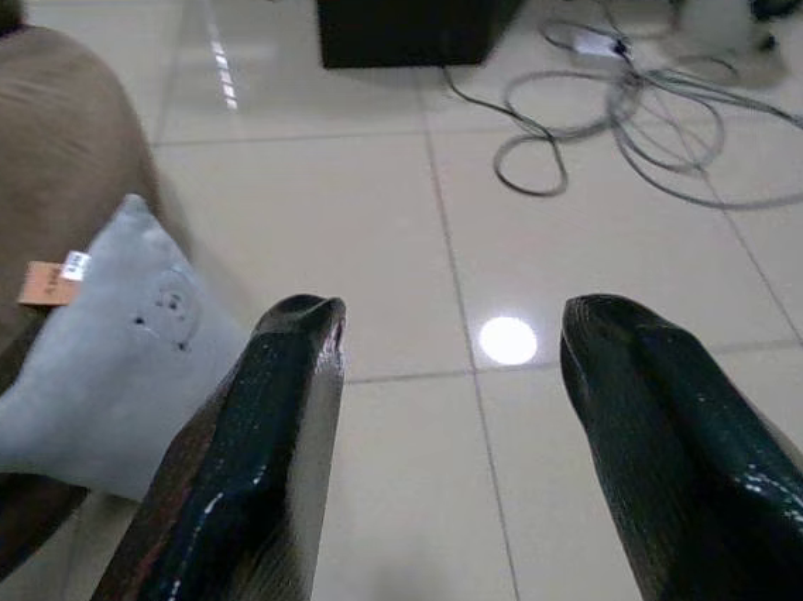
Prompt: Grasp planning: width of the small orange tag? No need to be exact. Tell me briefly.
Response: 0.05 meters wide.

Prompt: Straight-line distance, the small orange tag to the grey pillow? No need to be exact. Tell me briefly.
Response: I get 0.11 meters.

Prompt: How far back from the lens is the grey pillow? No need to be exact. Tell me briefly.
Response: I'd estimate 0.53 meters.

